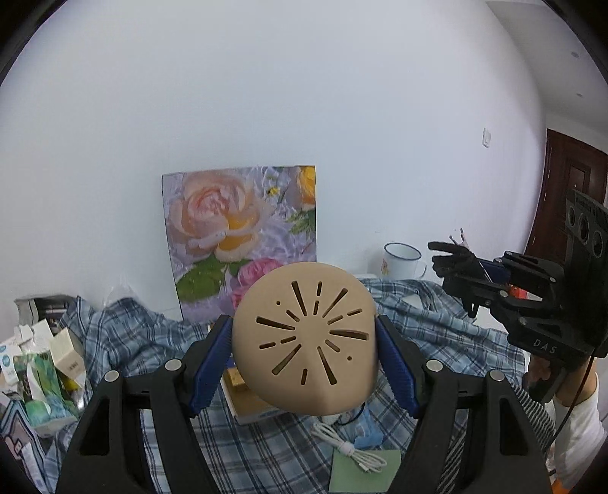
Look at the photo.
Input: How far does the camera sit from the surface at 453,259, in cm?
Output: 16.4 centimetres.
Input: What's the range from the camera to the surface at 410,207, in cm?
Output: 66.6 centimetres.
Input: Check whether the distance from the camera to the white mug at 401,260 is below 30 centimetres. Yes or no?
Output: No.
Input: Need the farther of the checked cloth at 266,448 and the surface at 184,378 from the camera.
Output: The checked cloth at 266,448.
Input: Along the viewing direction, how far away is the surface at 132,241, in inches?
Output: 14.2 inches.
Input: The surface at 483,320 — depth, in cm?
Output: 43.5 centimetres.
